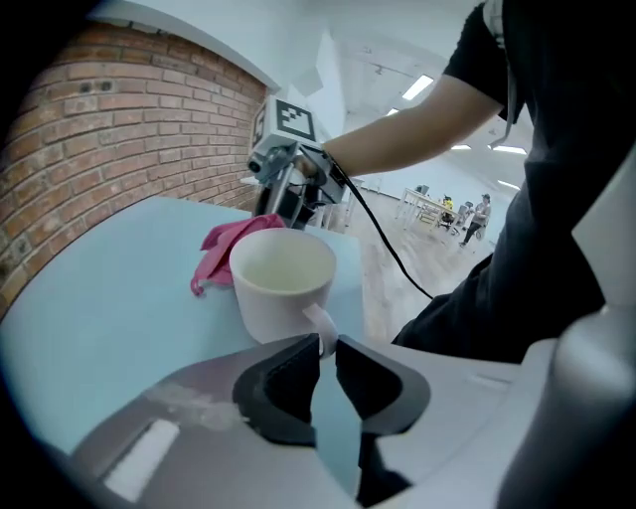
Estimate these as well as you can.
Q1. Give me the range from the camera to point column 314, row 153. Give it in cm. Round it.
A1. About 15 cm from the camera.

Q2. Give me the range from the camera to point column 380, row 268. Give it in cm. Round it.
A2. About 163 cm from the camera.

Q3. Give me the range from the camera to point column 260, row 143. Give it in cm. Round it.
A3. About 13 cm from the camera.

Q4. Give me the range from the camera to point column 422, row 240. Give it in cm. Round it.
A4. About 259 cm from the camera.

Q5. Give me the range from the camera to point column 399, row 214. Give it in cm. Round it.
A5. About 333 cm from the camera.

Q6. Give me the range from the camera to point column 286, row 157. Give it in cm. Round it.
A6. About 14 cm from the camera.

